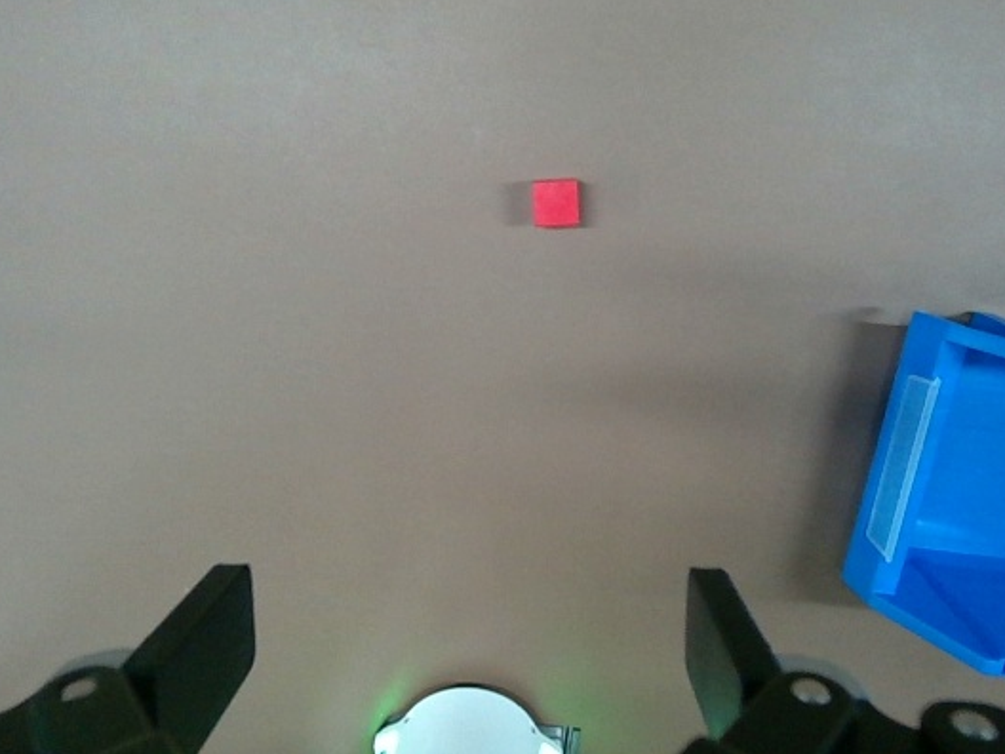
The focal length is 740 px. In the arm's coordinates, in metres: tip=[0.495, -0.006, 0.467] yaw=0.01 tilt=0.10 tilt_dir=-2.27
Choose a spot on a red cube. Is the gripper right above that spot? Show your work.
Red cube: pixel (556, 197)
Where the gripper would land: (539, 324)
Gap right in the picture: about 0.016 m
Gap up in the picture: about 0.103 m
Picture right, in the arm's axes = (cos(yaw), sin(yaw)) = (cos(0.01), sin(0.01)) = (1.000, 0.010)
Picture up, in the arm's axes = (-sin(yaw), cos(yaw)) = (-0.010, 1.000)
Move = gap right * picture right + gap up * picture up = 0.016 * (1.000, 0.010) + 0.103 * (-0.010, 1.000) = (0.015, 0.103) m
Target = tip + move = (0.495, -0.006) + (0.015, 0.103) = (0.510, 0.097) m
Distance to move = sqrt(0.015^2 + 0.103^2) = 0.104 m
Lined up (within 0.02 m)? 0.104 >= 0.02, so no
